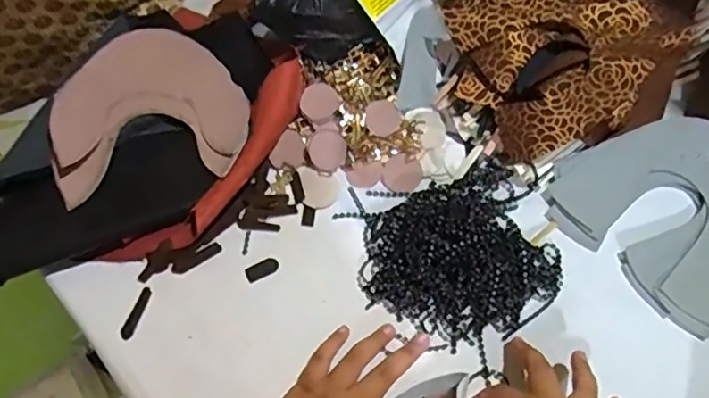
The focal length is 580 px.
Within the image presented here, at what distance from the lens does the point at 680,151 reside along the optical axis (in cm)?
52.5

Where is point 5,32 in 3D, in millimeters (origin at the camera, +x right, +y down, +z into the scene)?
(-313, -150, 525)

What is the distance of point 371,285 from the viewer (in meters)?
0.479

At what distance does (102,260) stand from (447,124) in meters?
0.322

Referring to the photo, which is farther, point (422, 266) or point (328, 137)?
point (328, 137)

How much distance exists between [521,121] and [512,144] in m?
0.023

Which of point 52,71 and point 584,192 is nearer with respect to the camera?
point 584,192

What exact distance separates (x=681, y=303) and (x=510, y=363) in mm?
153

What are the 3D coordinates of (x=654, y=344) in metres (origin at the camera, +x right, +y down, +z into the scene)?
(0.240, 0.117, 0.467)

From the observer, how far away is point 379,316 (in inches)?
18.72

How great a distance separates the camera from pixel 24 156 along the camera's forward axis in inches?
19.37

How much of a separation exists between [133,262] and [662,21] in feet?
1.621

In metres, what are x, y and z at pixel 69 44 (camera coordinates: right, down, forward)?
(-0.287, -0.156, 0.588)

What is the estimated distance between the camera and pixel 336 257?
494 mm

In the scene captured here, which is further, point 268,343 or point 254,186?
point 254,186

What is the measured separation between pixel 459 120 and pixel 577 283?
174 millimetres

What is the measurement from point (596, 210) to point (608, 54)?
5.21 inches

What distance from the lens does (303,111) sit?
1.722 feet

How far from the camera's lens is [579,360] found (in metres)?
0.430

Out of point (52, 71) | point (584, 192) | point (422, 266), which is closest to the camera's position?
point (422, 266)

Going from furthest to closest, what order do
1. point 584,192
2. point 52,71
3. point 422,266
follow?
point 52,71 > point 584,192 > point 422,266

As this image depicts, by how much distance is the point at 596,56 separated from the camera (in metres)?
0.485

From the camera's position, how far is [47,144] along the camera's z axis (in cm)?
48.7
